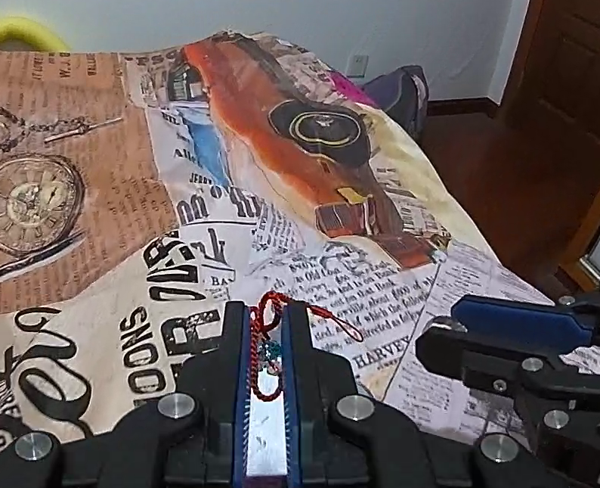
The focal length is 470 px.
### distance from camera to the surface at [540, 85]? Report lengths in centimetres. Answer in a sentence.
The surface at [540, 85] sits 179 cm from the camera.

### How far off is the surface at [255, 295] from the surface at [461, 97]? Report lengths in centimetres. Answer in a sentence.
The direct distance between the surface at [461, 97] and the surface at [255, 295] works out to 203 cm.

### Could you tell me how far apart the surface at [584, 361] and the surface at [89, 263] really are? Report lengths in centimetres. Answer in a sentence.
In the real scene, the surface at [584, 361] and the surface at [89, 263] are separated by 44 cm, point to point.

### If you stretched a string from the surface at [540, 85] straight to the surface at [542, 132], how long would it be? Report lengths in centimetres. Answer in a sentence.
Measured point to point, the surface at [540, 85] and the surface at [542, 132] are 21 cm apart.

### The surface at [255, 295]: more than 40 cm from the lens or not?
no

